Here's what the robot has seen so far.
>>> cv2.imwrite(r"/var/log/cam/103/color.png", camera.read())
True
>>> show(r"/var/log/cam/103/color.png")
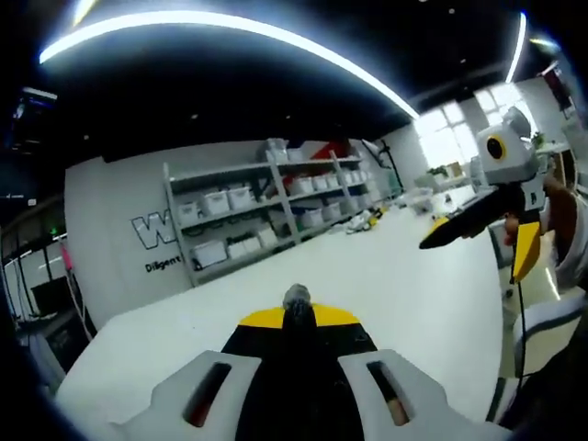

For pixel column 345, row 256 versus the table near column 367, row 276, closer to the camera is the table near column 367, row 276.
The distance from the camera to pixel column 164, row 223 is 7.3 feet.
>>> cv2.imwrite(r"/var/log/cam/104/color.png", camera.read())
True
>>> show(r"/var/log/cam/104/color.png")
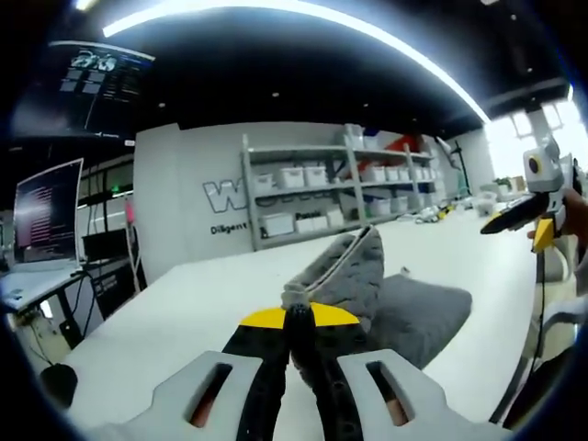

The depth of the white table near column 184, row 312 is 1.1 feet.
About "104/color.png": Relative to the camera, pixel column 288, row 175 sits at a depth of 7.7 feet.
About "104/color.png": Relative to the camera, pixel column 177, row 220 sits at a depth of 7.3 feet.
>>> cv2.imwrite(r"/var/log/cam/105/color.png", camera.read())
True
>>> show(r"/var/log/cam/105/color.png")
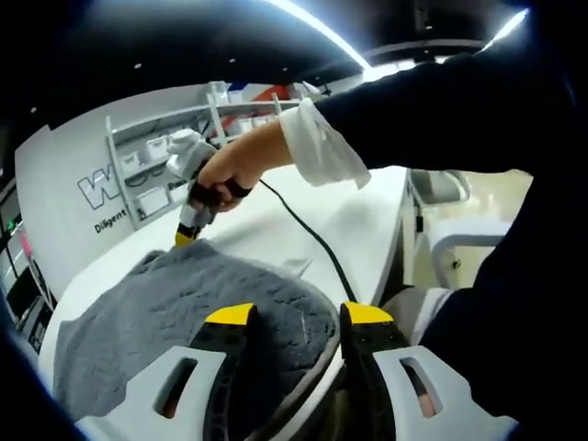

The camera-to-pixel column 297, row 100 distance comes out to 13.1 feet.
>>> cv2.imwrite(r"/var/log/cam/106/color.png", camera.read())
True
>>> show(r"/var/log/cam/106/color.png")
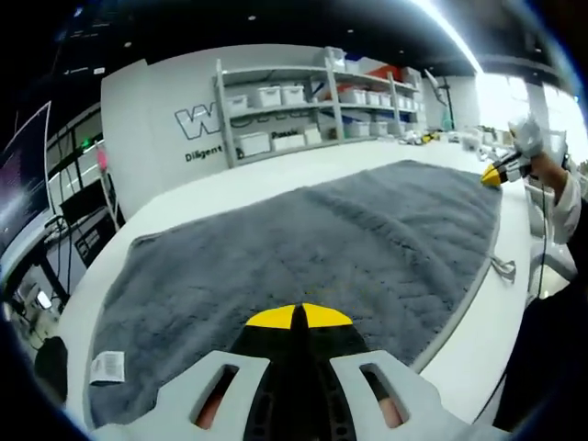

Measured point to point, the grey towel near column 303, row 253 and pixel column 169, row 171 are 8.9 feet apart.
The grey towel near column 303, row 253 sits 0.6 feet from the camera.
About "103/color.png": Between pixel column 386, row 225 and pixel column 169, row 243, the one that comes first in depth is pixel column 386, row 225.
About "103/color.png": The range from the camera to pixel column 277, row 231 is 10.7 feet.
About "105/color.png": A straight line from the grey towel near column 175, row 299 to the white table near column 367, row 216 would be 0.8 feet long.
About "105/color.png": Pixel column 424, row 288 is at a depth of 0.8 feet.
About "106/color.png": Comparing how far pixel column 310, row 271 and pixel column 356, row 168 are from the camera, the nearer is pixel column 310, row 271.
